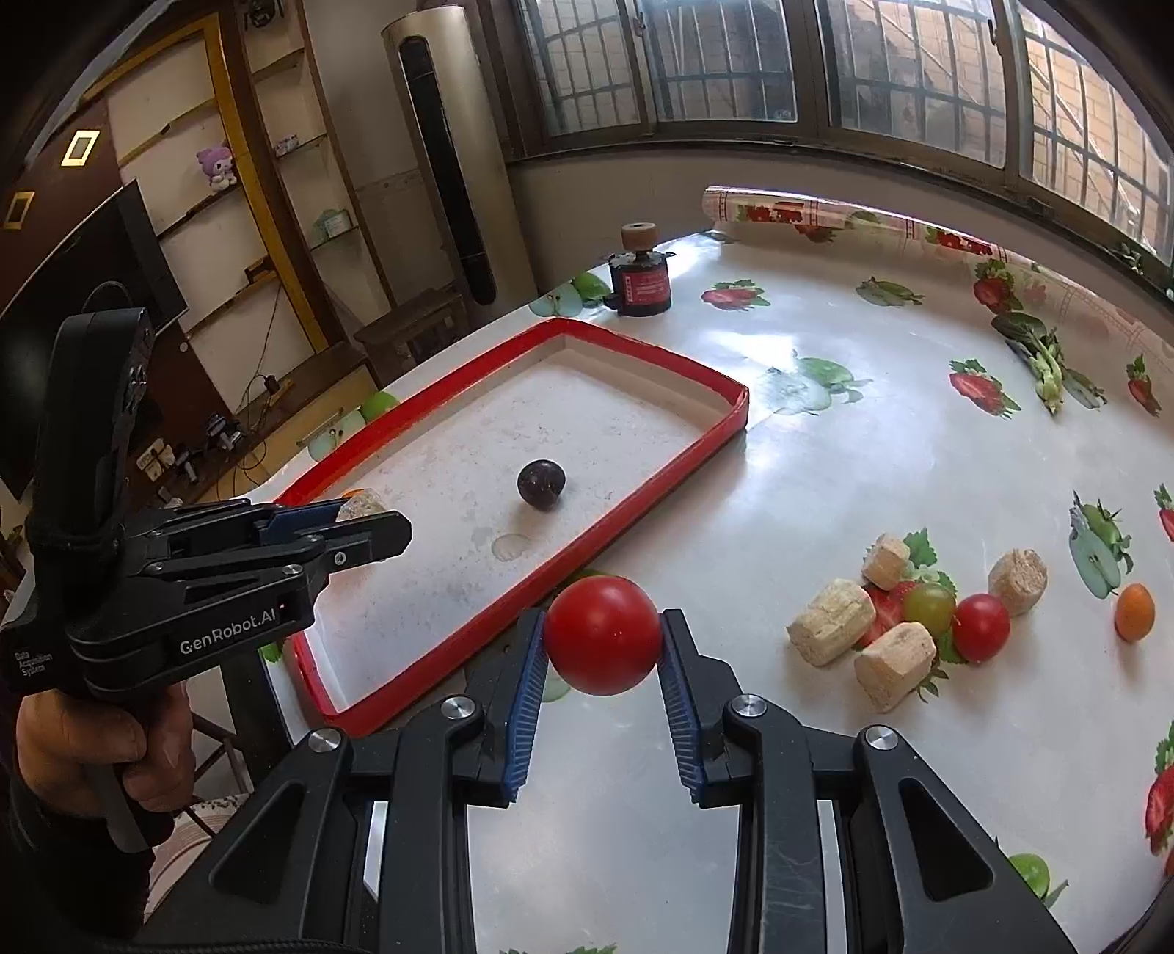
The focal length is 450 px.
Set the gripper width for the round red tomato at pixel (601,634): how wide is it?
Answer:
approx. 1.1 inches
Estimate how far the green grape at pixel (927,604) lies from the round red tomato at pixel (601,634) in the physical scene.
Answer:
approx. 6.3 inches
